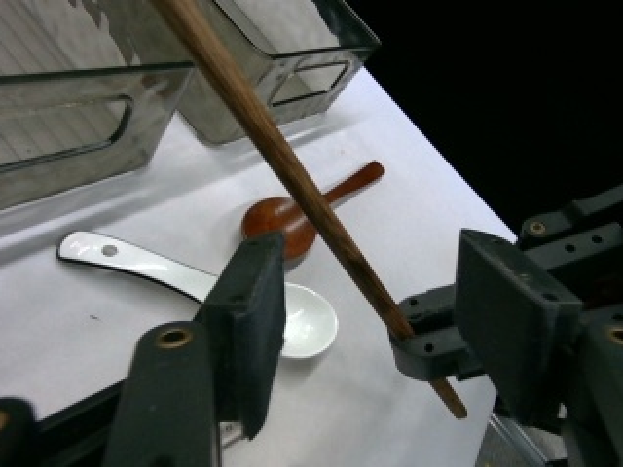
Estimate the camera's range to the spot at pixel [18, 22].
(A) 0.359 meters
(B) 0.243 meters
(B) 0.243 meters
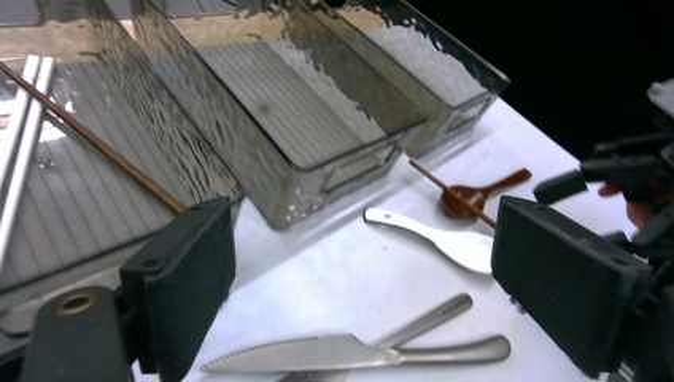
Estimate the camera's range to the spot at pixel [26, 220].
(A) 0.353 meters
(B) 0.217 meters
(B) 0.217 meters
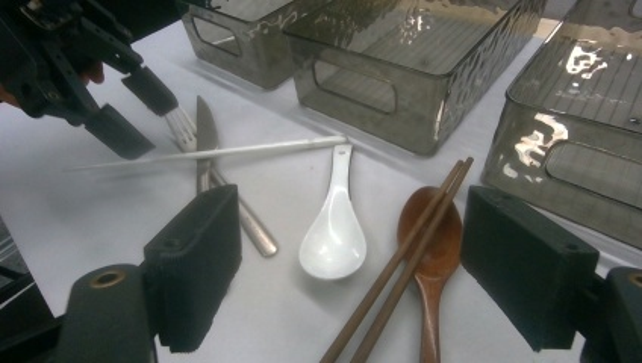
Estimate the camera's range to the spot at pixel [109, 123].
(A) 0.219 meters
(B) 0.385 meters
(A) 0.219 meters
